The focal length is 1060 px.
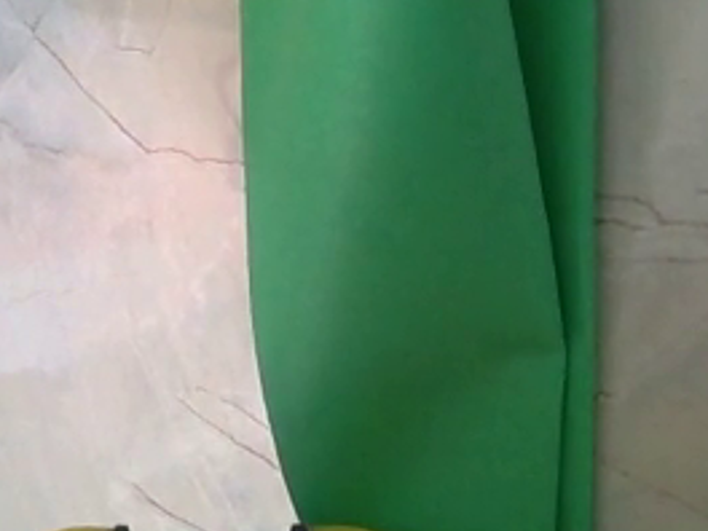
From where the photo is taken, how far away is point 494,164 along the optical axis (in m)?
0.08

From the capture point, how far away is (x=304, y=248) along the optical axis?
0.09 m

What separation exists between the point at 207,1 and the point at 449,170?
4.2 cm

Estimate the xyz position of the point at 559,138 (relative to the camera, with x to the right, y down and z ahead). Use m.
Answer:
(0.015, -0.010, 0.081)

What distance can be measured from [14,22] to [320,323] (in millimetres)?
82

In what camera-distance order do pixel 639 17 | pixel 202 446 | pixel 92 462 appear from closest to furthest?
pixel 639 17 → pixel 202 446 → pixel 92 462

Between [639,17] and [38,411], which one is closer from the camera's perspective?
[639,17]

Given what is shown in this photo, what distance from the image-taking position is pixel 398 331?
86 mm

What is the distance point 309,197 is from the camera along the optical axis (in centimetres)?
8.7

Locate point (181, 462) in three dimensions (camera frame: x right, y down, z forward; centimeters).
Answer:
(-2.2, 2.5, 13.6)

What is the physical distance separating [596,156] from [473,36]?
13 millimetres

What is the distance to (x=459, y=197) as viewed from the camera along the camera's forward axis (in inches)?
3.23

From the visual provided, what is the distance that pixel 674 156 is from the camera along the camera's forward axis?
0.08 m

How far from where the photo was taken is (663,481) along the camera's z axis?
0.276 feet

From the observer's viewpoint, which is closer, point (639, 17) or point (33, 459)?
point (639, 17)

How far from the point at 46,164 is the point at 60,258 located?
14mm

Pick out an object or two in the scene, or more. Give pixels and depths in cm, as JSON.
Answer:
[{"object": "sheet", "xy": [422, 154], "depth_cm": 8.2}]

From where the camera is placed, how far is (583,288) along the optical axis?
0.270 feet
